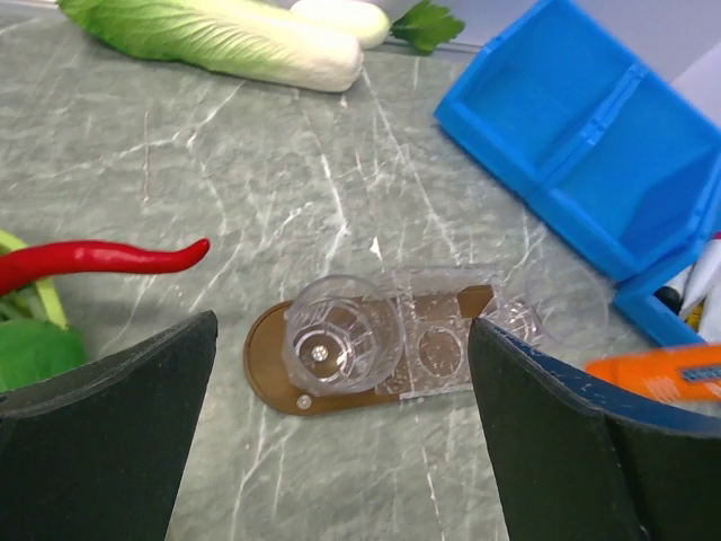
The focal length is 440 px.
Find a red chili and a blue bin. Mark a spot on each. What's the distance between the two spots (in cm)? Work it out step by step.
Red chili: pixel (30, 264), depth ≈ 27.3 cm
Blue bin: pixel (557, 107), depth ≈ 65.5 cm
Gap in the image plane ≈ 55.7 cm
Depth gap = 65.5 − 27.3 = 38.2 cm
Straight-line distance = √(gap in the image plane² + depth gap²) = √(55.7² + 38.2²) = 67.5 cm
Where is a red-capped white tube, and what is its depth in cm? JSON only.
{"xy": [704, 276], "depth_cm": 54.8}
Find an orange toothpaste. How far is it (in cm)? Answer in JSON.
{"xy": [677, 374], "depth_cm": 24.2}
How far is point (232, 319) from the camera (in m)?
0.401
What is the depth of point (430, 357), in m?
0.329
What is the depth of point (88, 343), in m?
0.360
